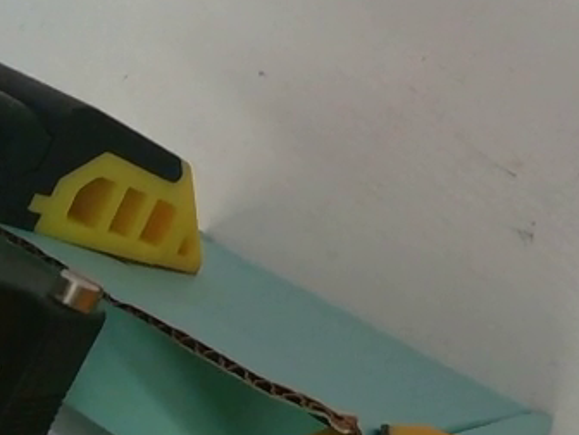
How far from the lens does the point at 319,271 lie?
0.802 ft

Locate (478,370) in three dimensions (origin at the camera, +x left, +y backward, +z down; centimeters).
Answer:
(-6.0, -20.8, 4.8)

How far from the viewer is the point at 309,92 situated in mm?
264

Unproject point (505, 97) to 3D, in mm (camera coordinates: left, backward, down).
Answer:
(-74, -222, -41)

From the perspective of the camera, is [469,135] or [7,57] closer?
[469,135]

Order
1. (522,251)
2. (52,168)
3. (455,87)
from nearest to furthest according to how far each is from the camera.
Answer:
(52,168)
(522,251)
(455,87)

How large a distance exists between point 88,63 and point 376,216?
0.171 meters

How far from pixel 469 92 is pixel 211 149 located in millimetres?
109

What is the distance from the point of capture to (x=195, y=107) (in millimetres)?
291

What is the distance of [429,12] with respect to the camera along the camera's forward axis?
0.245 metres

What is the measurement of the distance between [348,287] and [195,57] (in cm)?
12.7

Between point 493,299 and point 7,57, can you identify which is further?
point 7,57

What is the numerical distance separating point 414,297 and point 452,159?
0.161 ft

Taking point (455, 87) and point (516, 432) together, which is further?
point (455, 87)

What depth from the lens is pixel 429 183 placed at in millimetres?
230

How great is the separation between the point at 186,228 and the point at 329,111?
0.098 m

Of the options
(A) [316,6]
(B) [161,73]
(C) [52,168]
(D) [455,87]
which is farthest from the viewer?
(B) [161,73]

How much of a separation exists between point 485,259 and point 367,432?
13.8cm

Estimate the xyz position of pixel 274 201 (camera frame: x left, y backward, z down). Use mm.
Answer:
(5, -261, -6)

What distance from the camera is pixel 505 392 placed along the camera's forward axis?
202 mm

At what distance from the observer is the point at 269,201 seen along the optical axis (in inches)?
10.31

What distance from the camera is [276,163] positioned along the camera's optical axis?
26.4 centimetres

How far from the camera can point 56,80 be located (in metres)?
0.339
